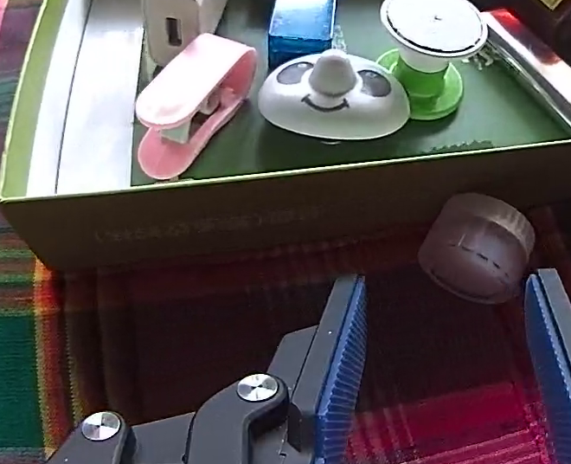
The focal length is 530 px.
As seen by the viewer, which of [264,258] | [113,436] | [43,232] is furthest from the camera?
[264,258]

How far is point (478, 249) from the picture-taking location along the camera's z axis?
0.404 ft

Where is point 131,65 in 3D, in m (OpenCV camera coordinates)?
(-0.058, -0.057, 0.182)

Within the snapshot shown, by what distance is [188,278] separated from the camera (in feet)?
0.483

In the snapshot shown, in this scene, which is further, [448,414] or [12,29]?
[12,29]

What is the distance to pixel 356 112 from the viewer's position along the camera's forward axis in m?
0.145

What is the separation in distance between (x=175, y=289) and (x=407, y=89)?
0.320ft

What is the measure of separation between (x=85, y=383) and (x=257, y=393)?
71mm

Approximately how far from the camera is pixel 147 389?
134 mm

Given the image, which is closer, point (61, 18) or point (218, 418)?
point (218, 418)

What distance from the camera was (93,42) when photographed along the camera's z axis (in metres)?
0.188

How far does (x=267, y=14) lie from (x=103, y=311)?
0.411 ft

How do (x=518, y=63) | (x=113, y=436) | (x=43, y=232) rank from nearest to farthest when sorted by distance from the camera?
(x=113, y=436)
(x=43, y=232)
(x=518, y=63)

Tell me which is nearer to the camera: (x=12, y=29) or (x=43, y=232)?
(x=43, y=232)

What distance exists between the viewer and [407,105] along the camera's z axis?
0.154 metres

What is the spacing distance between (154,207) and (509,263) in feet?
0.285

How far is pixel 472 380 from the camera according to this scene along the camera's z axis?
0.133 metres

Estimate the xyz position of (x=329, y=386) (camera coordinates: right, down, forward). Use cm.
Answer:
(0.6, 2.6, 8.7)

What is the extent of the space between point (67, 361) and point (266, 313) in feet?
0.191

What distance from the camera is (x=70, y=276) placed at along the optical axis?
0.147 m

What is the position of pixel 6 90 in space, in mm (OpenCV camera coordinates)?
(-111, -47, 180)

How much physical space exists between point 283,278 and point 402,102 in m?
0.062

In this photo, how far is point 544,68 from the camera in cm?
17.0
